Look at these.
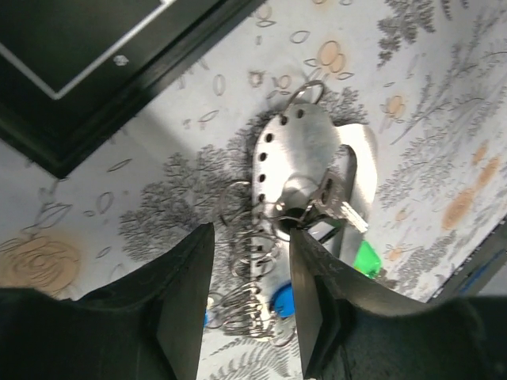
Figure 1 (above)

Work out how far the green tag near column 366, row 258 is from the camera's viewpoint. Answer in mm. 238 mm
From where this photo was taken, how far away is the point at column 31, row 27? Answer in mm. 75 mm
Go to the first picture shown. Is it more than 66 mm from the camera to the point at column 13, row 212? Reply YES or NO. YES
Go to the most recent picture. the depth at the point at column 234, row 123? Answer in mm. 137 mm
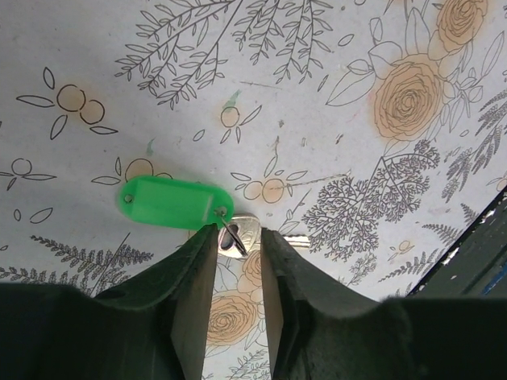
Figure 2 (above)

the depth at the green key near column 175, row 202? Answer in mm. 145 mm
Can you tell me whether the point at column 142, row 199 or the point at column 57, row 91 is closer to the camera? The point at column 57, row 91
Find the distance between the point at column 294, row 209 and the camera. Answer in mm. 173 mm
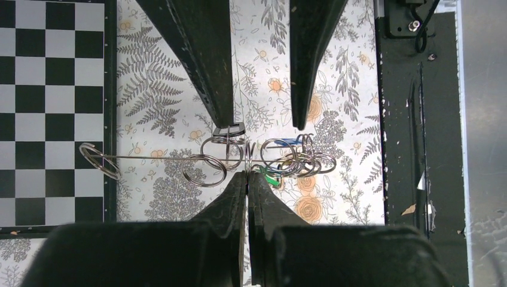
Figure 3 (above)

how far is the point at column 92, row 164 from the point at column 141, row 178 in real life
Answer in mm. 62 mm
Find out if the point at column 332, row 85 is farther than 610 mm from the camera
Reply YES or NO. NO
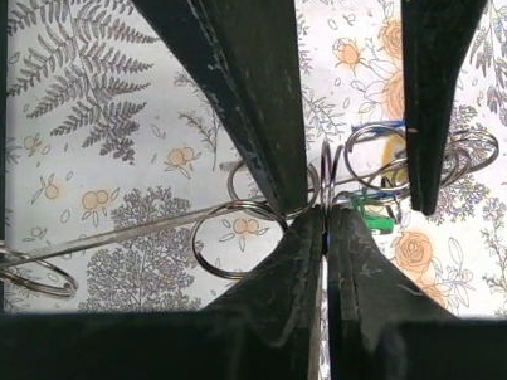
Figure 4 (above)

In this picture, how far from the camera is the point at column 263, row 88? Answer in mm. 107 mm
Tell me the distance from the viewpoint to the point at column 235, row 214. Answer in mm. 365 mm
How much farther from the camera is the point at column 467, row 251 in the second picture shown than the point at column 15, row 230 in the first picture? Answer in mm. 126 mm
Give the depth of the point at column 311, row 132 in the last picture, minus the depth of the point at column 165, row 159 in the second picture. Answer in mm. 223 mm
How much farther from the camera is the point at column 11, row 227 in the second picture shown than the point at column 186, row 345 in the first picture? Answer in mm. 42 mm
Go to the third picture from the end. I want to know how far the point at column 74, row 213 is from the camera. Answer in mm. 136 mm
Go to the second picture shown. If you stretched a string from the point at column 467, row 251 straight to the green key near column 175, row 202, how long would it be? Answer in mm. 203 mm
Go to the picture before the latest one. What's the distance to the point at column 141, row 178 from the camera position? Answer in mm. 351 mm
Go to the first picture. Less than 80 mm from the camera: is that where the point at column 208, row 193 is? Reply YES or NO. NO
